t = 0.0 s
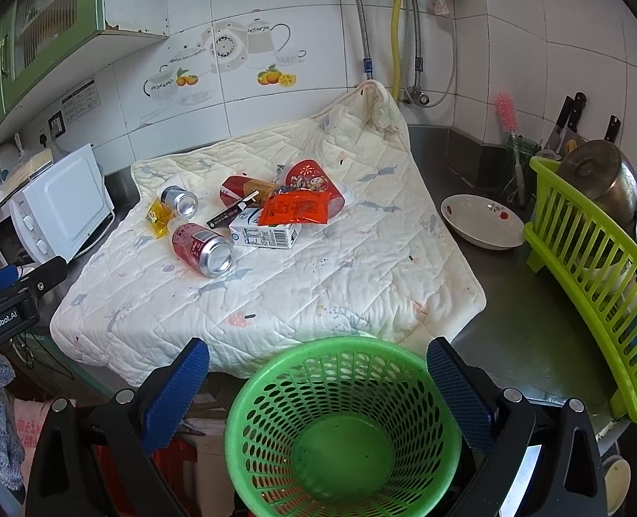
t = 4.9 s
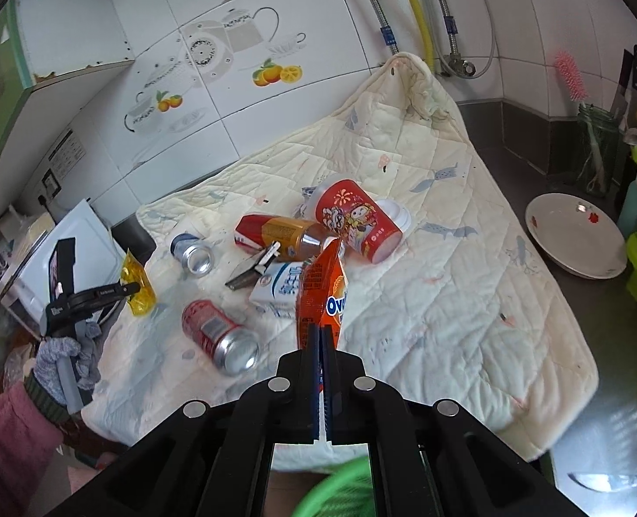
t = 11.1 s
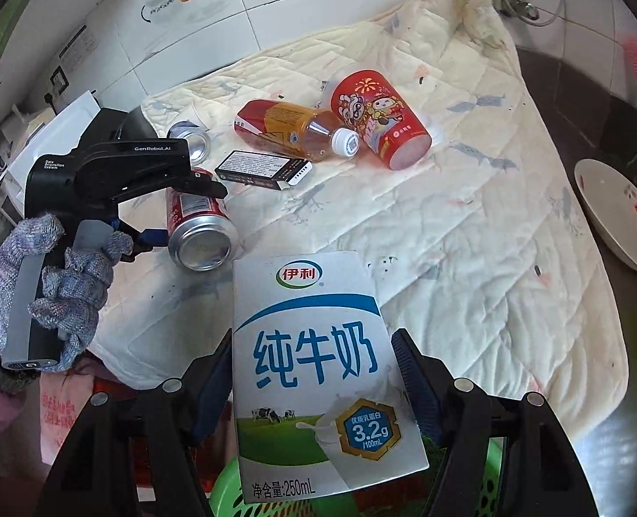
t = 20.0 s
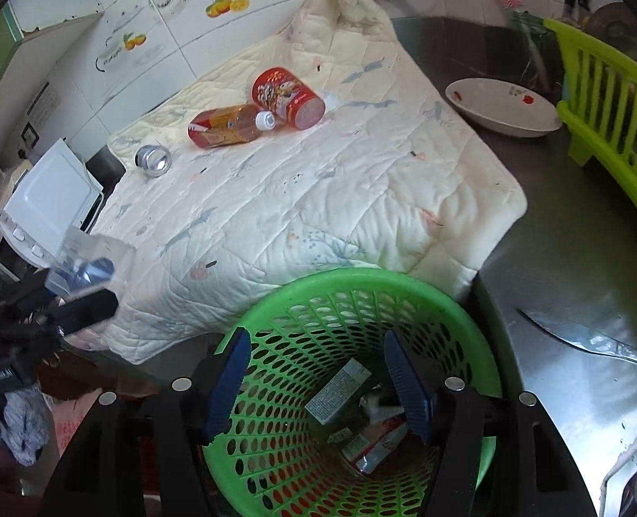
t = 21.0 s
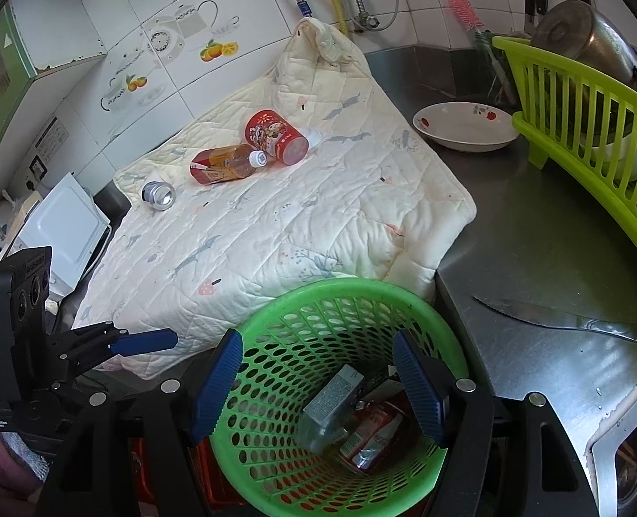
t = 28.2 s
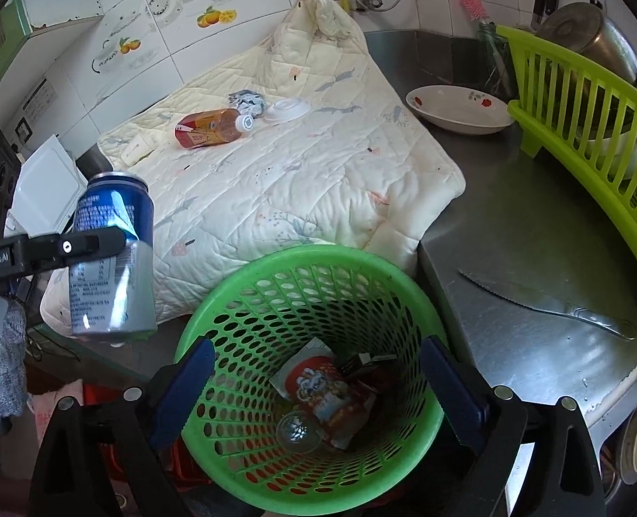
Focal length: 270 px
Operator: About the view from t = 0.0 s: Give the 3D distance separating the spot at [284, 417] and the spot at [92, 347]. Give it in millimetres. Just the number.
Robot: 361
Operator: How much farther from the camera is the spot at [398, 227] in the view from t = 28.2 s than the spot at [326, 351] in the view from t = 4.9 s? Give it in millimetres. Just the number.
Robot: 144
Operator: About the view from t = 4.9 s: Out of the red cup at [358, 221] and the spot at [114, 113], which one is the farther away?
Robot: spot at [114, 113]
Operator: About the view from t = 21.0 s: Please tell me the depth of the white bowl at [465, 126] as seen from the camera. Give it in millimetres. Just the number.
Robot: 378
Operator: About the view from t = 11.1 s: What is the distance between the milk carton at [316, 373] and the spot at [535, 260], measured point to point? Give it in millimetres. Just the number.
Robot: 209
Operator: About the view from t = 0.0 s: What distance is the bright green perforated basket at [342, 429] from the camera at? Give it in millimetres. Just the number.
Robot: 442
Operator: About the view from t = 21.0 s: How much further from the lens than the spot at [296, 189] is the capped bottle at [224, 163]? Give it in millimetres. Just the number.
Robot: 60
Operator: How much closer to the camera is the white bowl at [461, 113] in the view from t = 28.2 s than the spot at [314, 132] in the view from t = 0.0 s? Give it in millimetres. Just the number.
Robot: 242
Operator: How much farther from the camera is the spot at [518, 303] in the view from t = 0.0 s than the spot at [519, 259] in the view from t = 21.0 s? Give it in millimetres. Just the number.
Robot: 107
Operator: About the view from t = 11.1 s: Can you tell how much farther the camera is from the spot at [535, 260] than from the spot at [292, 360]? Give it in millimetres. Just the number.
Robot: 84
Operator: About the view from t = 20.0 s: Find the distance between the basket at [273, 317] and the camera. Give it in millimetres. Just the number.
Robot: 272
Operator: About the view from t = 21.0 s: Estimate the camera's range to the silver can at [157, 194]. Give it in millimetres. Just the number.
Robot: 504
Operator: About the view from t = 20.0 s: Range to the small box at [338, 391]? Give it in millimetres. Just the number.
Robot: 357
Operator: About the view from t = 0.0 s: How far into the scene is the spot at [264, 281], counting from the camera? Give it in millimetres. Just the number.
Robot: 386
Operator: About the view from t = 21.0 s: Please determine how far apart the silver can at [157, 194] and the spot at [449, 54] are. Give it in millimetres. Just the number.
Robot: 711
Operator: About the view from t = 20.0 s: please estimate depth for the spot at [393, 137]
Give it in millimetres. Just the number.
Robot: 298
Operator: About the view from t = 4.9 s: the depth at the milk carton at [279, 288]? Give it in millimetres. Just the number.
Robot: 316
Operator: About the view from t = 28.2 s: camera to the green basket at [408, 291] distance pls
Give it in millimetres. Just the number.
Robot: 238
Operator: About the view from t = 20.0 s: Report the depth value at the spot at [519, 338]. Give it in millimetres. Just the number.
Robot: 147
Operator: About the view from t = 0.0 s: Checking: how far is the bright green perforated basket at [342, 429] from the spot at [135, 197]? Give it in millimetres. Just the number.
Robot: 891
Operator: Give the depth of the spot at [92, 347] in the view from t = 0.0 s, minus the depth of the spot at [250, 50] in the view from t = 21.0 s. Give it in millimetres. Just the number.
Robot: -177
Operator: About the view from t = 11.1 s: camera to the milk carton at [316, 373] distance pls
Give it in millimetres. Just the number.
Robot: 88
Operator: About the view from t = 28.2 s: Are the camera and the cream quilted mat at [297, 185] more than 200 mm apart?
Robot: Yes.
